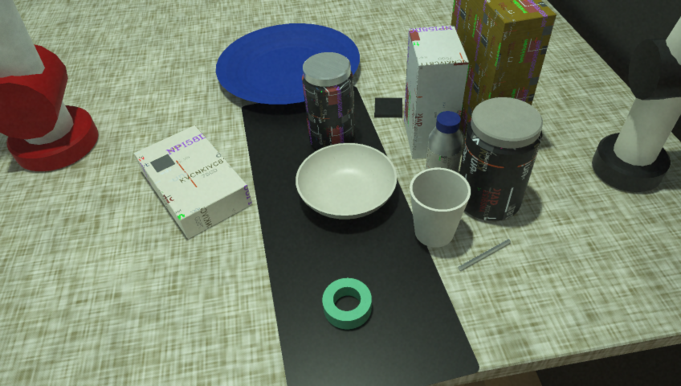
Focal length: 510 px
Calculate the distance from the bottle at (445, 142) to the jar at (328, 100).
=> I get 17.0 centimetres.
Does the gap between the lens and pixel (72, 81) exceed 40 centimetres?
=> Yes
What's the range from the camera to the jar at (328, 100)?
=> Around 70.5 centimetres.
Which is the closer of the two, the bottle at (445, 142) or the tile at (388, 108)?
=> The bottle is nearer.
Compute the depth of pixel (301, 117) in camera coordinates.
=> About 84.8 centimetres from the camera.
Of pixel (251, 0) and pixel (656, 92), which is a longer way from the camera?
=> Pixel (251, 0) is more distant.
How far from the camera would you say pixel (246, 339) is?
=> 58.1 centimetres or so.
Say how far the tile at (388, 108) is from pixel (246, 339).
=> About 44.4 centimetres, straight-line.
